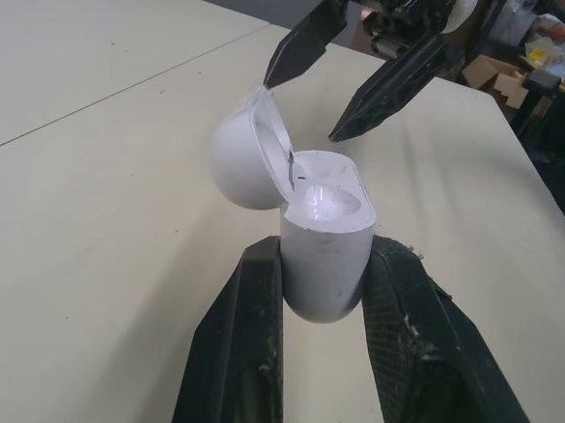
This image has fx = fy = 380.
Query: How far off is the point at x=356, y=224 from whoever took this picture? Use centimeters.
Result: Roughly 7.5 centimeters from the viewpoint.
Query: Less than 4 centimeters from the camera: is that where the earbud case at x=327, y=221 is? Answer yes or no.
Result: No
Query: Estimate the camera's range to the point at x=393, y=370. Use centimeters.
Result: Close to 6.6 centimeters.
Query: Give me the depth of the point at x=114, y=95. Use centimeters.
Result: It's roughly 33.7 centimeters from the lens.
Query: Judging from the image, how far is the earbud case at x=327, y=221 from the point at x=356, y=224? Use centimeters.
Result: I'd say 0.6 centimeters.
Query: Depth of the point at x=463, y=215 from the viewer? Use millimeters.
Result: It's about 312 millimeters away.
